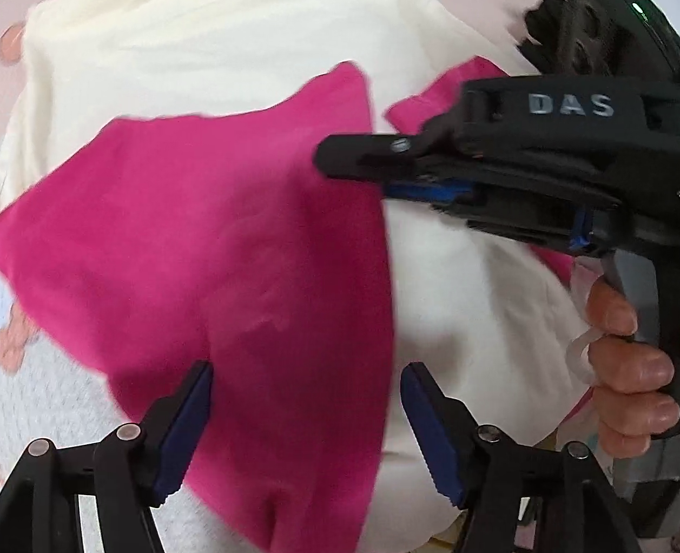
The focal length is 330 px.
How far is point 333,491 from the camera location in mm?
105

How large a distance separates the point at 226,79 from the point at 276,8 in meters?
0.10

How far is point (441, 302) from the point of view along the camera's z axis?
148 mm

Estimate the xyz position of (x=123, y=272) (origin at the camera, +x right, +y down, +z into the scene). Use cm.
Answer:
(-9.2, -0.2, 12.0)

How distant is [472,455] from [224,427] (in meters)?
0.09

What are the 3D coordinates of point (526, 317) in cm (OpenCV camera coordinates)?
(9.7, 2.1, 15.2)

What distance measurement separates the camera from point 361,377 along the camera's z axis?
0.12 meters

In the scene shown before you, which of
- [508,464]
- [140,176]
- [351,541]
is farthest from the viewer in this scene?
[140,176]

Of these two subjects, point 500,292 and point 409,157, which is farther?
point 500,292

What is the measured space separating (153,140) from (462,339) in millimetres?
183

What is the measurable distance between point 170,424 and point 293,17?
27.8 centimetres

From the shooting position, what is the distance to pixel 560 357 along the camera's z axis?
146 millimetres

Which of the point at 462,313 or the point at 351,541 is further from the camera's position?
the point at 462,313

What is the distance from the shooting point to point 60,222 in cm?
11.7

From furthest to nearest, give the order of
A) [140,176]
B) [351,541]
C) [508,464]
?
[140,176] → [351,541] → [508,464]

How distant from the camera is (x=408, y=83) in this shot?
0.20 metres

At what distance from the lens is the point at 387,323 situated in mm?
131

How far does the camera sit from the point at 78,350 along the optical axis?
0.10 metres

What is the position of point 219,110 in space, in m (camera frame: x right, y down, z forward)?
(-0.066, -0.095, 0.163)

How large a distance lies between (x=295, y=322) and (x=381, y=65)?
194 mm

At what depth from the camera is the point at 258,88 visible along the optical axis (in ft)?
0.57

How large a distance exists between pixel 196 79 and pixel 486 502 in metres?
0.24
